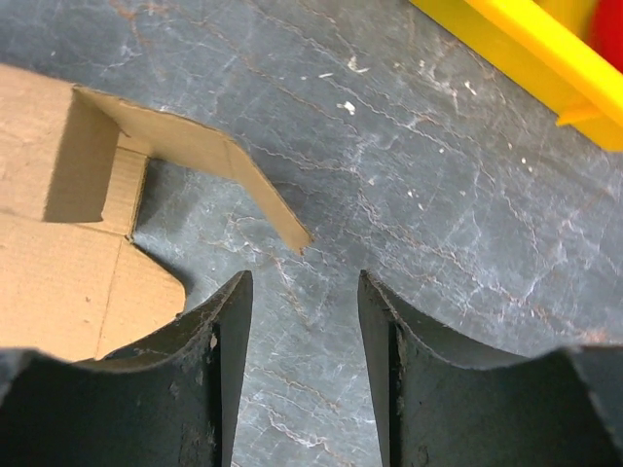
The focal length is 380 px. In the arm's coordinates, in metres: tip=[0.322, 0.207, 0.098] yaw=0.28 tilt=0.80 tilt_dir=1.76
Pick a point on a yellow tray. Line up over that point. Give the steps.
Yellow tray: at (529, 38)
Going straight down, the gripper lands at: (290, 251)
Error right in the picture ≈ 0.106 m
Error up in the picture ≈ 0.105 m
Picture right, in the arm's axes = (cos(yaw), sin(yaw)) = (cos(0.28), sin(0.28)) = (0.961, 0.276)
Picture up, in the arm's axes = (-sin(yaw), cos(yaw)) = (-0.276, 0.961)
Move = error right × picture right + error up × picture up = 0.106 × (0.961, 0.276) + 0.105 × (-0.276, 0.961) = (0.073, 0.130) m
Target = tip + move = (0.322, 0.207) + (0.073, 0.130) = (0.395, 0.337) m
Length of the move = √(0.073² + 0.130²) = 0.149 m
Lined up to begin with (within 0.02 m)? 0.149 ≥ 0.02, so no
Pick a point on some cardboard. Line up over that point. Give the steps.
Cardboard: at (83, 294)
Going straight down, the gripper lands at: (290, 251)
Error right in the picture ≈ -0.123 m
Error up in the picture ≈ -0.023 m
Picture right, in the arm's axes = (cos(yaw), sin(yaw)) = (cos(0.28), sin(0.28)) = (0.961, 0.276)
Picture up, in the arm's axes = (-sin(yaw), cos(yaw)) = (-0.276, 0.961)
Move = error right × picture right + error up × picture up = -0.123 × (0.961, 0.276) + (-0.023) × (-0.276, 0.961) = (-0.112, -0.056) m
Target = tip + move = (0.322, 0.207) + (-0.112, -0.056) = (0.210, 0.151) m
Length of the move = √((-0.112)² + (-0.056)²) = 0.125 m
Lined up to begin with (within 0.02 m)? 0.125 ≥ 0.02, so no
